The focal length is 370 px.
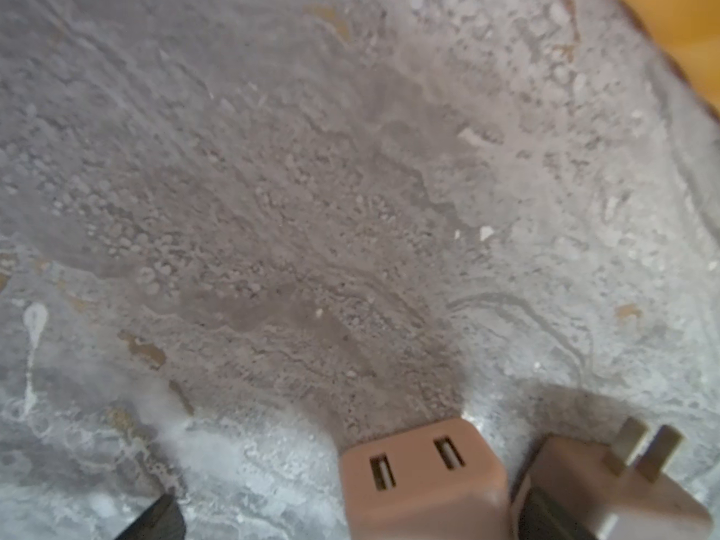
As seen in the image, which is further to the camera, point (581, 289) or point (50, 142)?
point (581, 289)

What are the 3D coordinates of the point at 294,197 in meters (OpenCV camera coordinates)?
(-0.015, -0.015, 0.083)

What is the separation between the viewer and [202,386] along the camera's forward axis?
0.293ft

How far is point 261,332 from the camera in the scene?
0.291ft

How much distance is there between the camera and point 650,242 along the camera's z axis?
100mm

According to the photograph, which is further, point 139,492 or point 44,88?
point 139,492

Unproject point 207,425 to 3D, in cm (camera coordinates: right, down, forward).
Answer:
(-4.0, 3.8, 9.2)

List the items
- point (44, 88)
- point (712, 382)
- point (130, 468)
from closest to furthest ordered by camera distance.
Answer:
point (44, 88)
point (130, 468)
point (712, 382)

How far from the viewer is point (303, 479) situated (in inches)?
3.98

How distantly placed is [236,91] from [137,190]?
0.03 meters

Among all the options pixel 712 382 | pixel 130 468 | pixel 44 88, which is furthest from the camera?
pixel 712 382

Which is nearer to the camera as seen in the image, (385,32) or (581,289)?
(385,32)

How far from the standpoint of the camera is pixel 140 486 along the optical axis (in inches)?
3.68

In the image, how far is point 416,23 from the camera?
0.08 meters

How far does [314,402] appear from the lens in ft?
0.31

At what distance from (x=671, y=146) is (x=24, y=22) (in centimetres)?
14.1

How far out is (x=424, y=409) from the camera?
10.2cm

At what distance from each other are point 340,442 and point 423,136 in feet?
0.26

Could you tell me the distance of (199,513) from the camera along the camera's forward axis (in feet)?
0.32

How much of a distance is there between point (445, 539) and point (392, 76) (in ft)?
0.32

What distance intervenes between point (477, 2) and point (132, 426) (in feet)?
0.40

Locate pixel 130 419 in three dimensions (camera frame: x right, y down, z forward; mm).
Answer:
(-58, 35, 88)

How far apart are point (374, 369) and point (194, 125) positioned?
6.8 cm
